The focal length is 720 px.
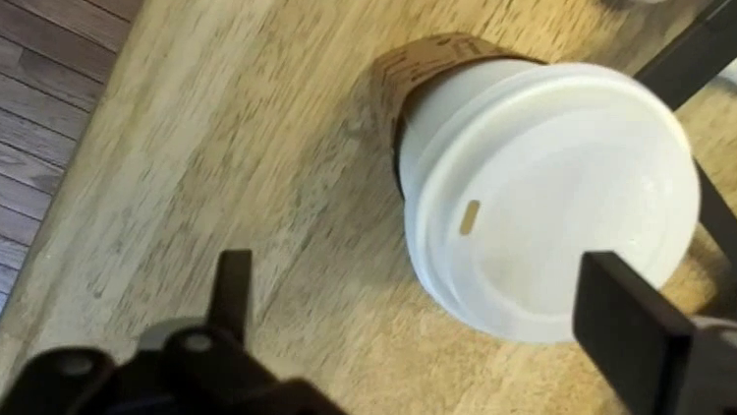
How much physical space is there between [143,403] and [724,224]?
0.285m

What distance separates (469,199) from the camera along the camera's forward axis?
0.201m

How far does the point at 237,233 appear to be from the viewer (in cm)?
32.8

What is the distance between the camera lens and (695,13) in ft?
1.060

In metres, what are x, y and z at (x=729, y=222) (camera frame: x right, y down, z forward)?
(0.151, 0.006, 0.325)

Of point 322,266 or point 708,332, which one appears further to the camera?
point 322,266

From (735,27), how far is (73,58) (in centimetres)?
114.7

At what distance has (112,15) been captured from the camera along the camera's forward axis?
1.180m

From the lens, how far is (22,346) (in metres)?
0.334

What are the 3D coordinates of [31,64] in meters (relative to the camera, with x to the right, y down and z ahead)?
(-0.582, -0.248, 1.187)

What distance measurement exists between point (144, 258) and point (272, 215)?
0.206 ft

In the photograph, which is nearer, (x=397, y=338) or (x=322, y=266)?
(x=322, y=266)

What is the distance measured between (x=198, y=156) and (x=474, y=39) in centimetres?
12.5

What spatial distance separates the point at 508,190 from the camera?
204 millimetres

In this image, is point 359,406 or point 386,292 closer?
point 386,292

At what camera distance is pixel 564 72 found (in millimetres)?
198

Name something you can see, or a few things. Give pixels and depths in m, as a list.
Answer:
- white lid [566,210]: 0.211 m

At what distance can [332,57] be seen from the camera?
0.300m
